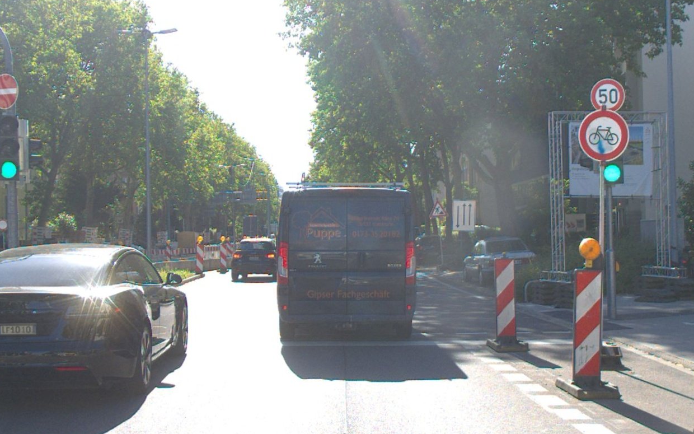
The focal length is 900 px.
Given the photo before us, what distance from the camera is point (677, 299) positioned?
728 inches

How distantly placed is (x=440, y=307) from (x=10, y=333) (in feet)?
41.9

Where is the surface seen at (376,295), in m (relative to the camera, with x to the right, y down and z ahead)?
(0.41, 1.04, 12.58)

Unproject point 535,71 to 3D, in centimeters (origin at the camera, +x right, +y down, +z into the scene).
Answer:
(676, -497, 3248)

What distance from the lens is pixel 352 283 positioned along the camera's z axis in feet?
41.3

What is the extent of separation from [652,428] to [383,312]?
5.78m

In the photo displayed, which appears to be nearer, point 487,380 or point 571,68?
point 487,380

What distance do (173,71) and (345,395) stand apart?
67766mm

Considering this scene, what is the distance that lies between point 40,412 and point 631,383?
574 cm

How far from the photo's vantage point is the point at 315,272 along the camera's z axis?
1260 centimetres

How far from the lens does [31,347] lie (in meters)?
7.46

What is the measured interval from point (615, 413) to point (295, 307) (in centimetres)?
563

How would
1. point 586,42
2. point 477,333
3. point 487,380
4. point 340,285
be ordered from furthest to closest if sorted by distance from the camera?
point 586,42 > point 477,333 > point 340,285 > point 487,380

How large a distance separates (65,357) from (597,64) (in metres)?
30.3

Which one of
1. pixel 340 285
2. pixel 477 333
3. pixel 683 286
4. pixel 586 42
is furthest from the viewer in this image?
pixel 586 42

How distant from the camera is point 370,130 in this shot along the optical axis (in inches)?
1418

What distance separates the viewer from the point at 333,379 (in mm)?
9525

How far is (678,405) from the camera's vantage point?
8156 mm

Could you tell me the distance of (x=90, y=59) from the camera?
2284 inches

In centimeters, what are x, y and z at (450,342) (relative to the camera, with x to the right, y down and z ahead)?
(148, 170, 1281)

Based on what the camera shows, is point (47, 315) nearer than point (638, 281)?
Yes

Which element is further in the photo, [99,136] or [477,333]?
[99,136]

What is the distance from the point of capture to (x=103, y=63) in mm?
58715
